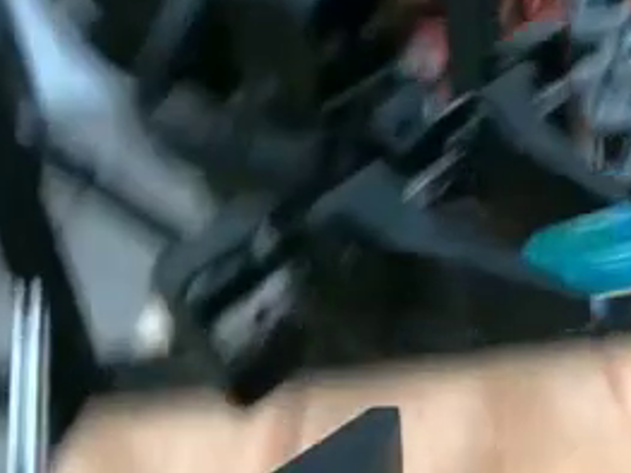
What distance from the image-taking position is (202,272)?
21.4 centimetres

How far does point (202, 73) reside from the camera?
279 mm

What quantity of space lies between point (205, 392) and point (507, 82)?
46.5 centimetres

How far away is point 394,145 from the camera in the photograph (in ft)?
0.84

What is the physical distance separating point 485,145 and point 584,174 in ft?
0.13

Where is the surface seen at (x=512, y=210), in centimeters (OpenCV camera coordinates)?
(6.9, -0.9, 26.5)

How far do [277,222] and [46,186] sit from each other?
433 mm

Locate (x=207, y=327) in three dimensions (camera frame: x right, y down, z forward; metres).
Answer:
(-0.027, 0.025, 0.213)

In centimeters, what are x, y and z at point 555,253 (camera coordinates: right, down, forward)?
(6.5, 0.4, 20.2)

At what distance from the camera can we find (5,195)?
2.030 feet

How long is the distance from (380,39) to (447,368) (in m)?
0.41

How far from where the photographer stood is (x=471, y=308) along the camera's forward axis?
0.706 feet

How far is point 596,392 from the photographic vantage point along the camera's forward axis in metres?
0.55

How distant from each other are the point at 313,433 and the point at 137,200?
0.714ft

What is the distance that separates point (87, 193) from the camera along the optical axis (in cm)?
61.9

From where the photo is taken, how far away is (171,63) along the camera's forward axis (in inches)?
11.06

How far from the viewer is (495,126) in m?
0.25
